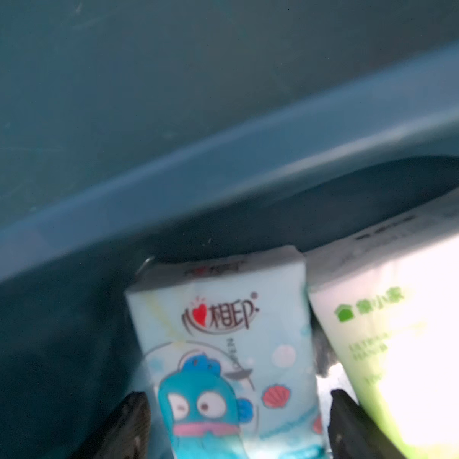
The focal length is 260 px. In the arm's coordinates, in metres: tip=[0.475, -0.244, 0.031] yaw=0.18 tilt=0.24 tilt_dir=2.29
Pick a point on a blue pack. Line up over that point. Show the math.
Blue pack: at (222, 337)
Where the gripper would land: (239, 392)
Error right in the image ≈ -0.005 m
Error up in the image ≈ 0.024 m
Image right, in the arm's axes = (cos(yaw), sin(yaw)) = (cos(0.18), sin(0.18)) = (0.984, 0.179)
Image up, in the arm's axes = (-sin(yaw), cos(yaw)) = (-0.179, 0.984)
Move = error right · image right + error up · image up = -0.005 · (0.984, 0.179) + 0.024 · (-0.179, 0.984) = (-0.009, 0.023) m
New position = tip + move = (0.475, -0.244) + (-0.009, 0.023) = (0.466, -0.221) m
Distance to move = √((-0.009)² + 0.023²) = 0.025 m
Lined up already (within 0.02 m)? 0.025 ≥ 0.02, so no
